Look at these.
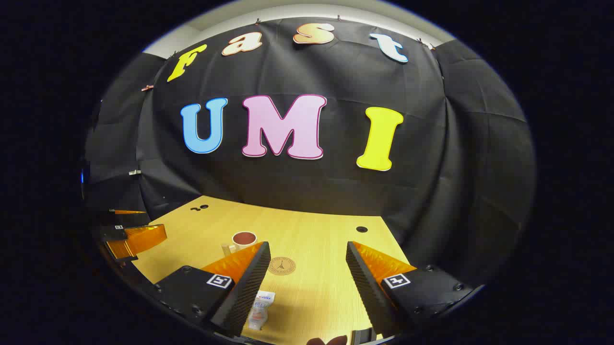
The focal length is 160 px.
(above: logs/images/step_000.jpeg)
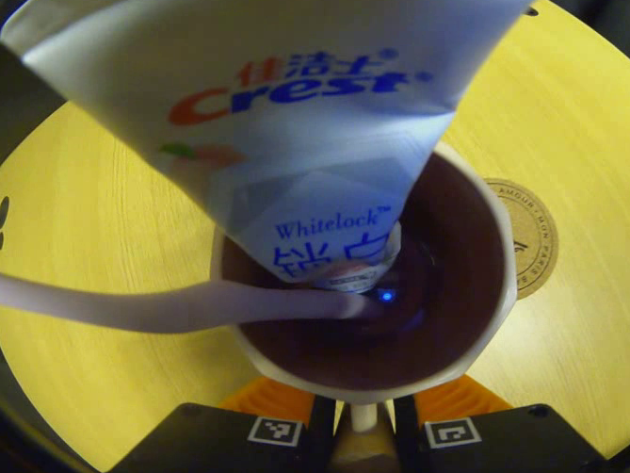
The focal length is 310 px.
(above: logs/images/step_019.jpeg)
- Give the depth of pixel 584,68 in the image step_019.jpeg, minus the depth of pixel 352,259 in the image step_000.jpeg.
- 7.6cm.
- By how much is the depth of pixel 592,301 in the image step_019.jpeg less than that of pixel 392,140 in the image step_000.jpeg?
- 41.9cm.
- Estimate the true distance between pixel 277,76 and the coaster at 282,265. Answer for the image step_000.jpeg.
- Approximately 78.5cm.
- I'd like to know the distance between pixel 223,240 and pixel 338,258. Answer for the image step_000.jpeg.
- Approximately 41.4cm.
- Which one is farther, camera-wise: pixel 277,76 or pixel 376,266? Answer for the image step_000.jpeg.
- Pixel 277,76.
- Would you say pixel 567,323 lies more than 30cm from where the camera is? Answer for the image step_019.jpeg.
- Nope.
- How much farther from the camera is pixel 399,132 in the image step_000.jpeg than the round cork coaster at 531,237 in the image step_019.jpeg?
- 38.0cm.
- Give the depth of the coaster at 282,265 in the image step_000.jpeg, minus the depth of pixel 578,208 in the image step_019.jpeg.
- 21.6cm.
